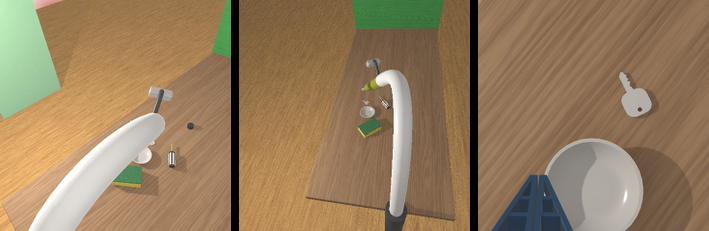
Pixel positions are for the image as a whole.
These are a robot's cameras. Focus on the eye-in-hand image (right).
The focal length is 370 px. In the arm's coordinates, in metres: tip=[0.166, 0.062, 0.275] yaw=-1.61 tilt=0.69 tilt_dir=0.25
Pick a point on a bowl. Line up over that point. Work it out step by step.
Bowl: at (597, 185)
Going straight down, the gripper lands at: (599, 186)
Error right in the image ≈ -0.002 m
Error up in the image ≈ 0.001 m
Image right, in the arm's axes = (cos(yaw), sin(yaw)) = (cos(-1.61), sin(-1.61)) = (-0.039, -0.999)
Image up, in the arm's axes = (-sin(yaw), cos(yaw)) = (0.999, -0.039)
Move = error right × image right + error up × image up = -0.002 × (-0.039, -0.999) + 0.001 × (0.999, -0.039) = (0.001, 0.002) m
Goal = tip + move = (0.166, 0.062) + (0.001, 0.002) = (0.167, 0.064) m
Distance to move = √(0.001² + 0.002²) = 0.002 m
Lined up already (within 0.02 m)? 0.002 < 0.02, so yes
